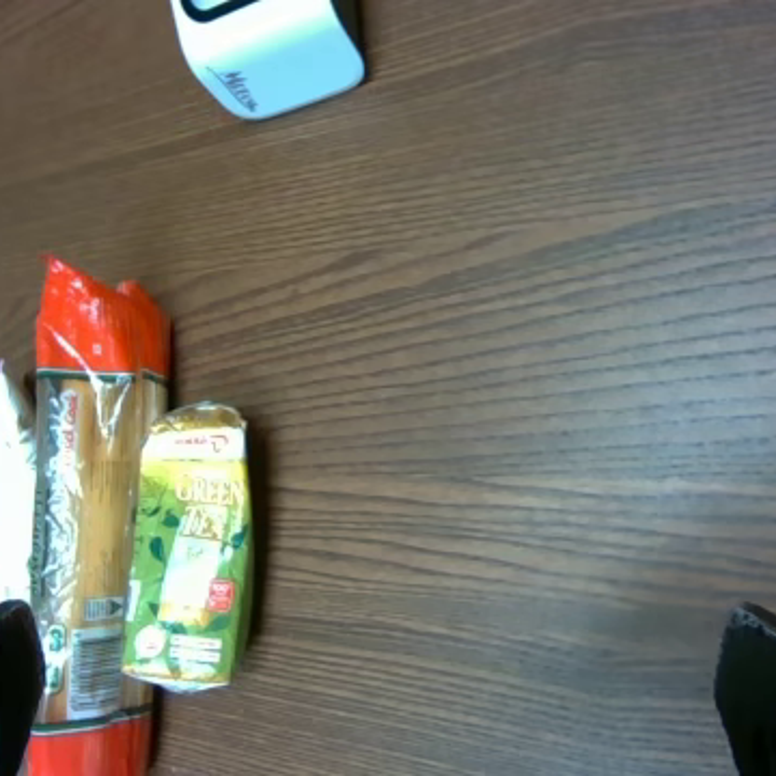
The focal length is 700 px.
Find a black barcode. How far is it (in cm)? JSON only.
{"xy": [95, 649], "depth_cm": 35.5}
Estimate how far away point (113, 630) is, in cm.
36.1
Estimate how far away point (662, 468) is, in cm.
29.9
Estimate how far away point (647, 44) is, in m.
0.327
